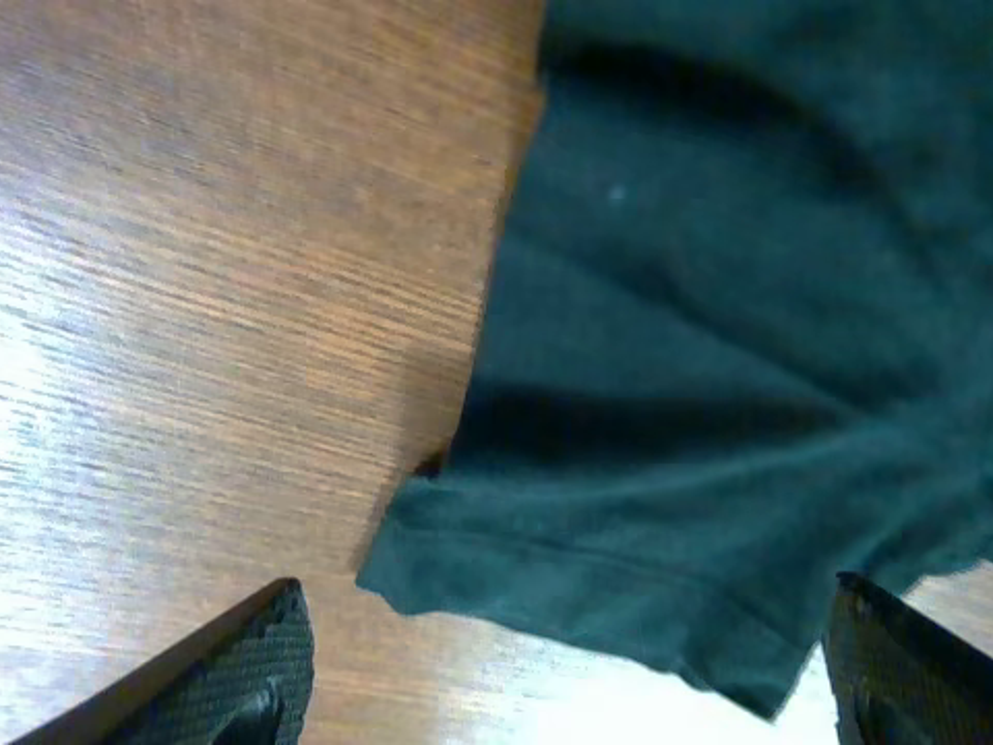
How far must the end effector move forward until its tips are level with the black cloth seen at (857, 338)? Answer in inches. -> About 2.7 inches
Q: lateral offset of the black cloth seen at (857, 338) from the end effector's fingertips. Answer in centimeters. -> Right 6.5 centimeters
